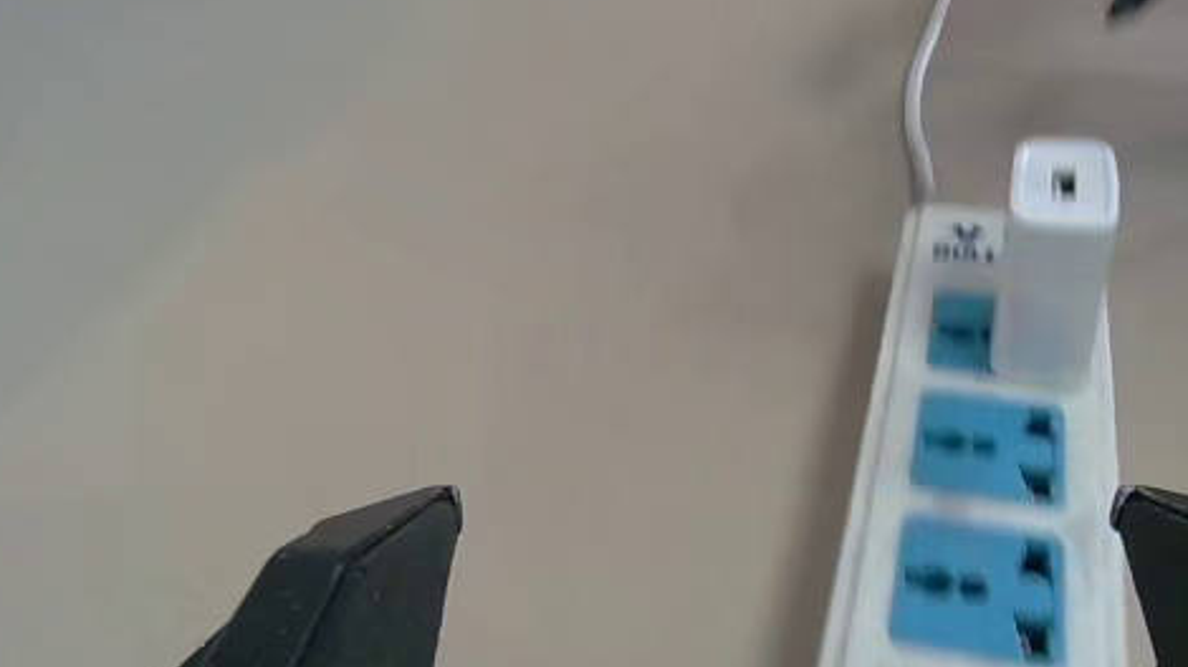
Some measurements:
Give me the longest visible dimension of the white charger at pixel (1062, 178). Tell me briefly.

The estimate for the length of the white charger at pixel (1062, 178) is 56 mm.

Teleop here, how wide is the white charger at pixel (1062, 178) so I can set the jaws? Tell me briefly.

The true width of the white charger at pixel (1062, 178) is 21 mm.

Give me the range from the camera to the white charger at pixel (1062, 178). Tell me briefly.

The estimated depth of the white charger at pixel (1062, 178) from the camera is 218 mm.

